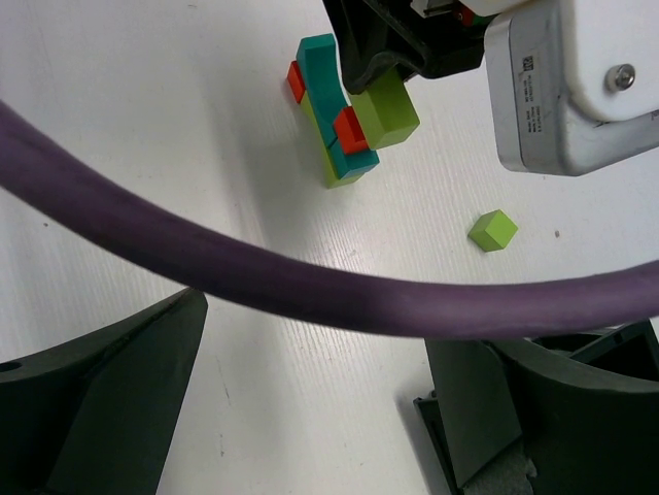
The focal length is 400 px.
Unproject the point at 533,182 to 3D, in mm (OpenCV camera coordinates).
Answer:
(193, -68, 379)

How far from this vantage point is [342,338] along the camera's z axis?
0.32 meters

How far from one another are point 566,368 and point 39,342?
0.31m

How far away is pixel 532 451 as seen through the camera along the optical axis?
2.76 inches

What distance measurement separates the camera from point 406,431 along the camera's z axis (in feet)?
1.06

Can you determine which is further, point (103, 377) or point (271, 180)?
point (271, 180)

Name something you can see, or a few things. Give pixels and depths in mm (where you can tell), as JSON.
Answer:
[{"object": "loose lime cube", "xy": [493, 230], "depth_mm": 335}, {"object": "purple cable", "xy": [310, 290]}, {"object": "red block", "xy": [349, 130], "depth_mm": 264}]

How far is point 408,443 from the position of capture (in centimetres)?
32.2

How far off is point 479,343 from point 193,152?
271mm

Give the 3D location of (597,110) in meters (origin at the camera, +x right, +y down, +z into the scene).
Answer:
(0.060, -0.032, 0.089)

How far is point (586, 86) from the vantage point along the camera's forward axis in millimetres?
88

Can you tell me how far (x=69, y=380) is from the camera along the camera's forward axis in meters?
0.07

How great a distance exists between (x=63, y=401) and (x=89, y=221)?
4.0 cm

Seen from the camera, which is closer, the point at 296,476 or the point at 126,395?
the point at 126,395

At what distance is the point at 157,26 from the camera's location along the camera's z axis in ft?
1.01

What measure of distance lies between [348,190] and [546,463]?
11.04 inches

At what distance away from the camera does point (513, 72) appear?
102 millimetres

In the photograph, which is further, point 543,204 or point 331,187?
point 543,204
